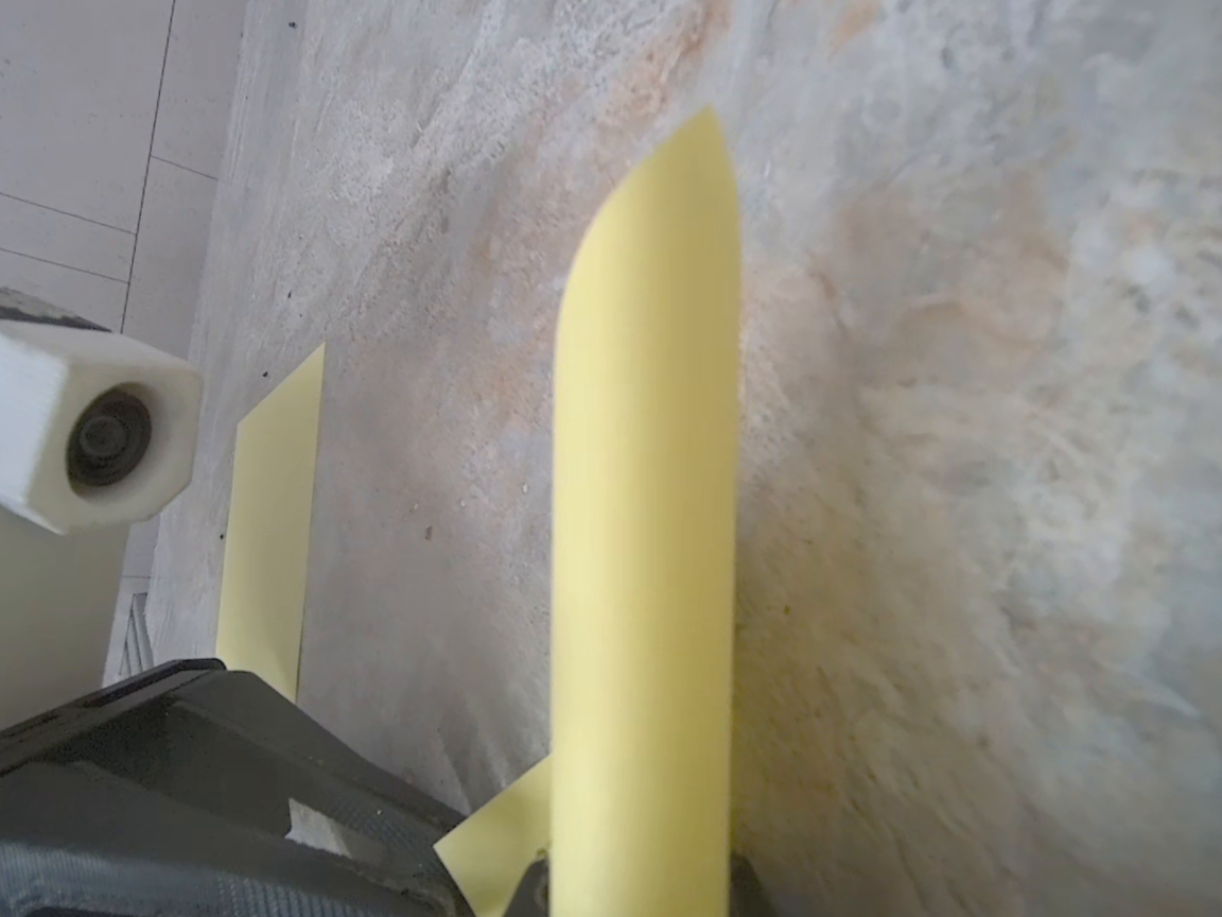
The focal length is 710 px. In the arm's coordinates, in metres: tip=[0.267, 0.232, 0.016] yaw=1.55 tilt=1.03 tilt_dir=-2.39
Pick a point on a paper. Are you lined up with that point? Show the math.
Paper: at (267, 534)
Spot straight below the gripper: (700, 873)
Error right in the picture: about -0.253 m
Error up in the picture: about 0.068 m
Picture right, in the arm's axes = (cos(yaw), sin(yaw)) = (cos(1.55), sin(1.55)) = (0.021, 1.000)
Picture up, in the arm's axes = (-sin(yaw), cos(yaw)) = (-1.000, 0.021)
Move = error right * picture right + error up * picture up = -0.253 * (0.021, 1.000) + 0.068 * (-1.000, 0.021) = (-0.073, -0.252) m
Goal = tip + move = (0.267, 0.232) + (-0.073, -0.252) = (0.194, -0.020) m
Length of the move = sqrt((-0.073)^2 + (-0.252)^2) = 0.262 m
Lined up (within 0.02 m)? 0.262 >= 0.02, so no
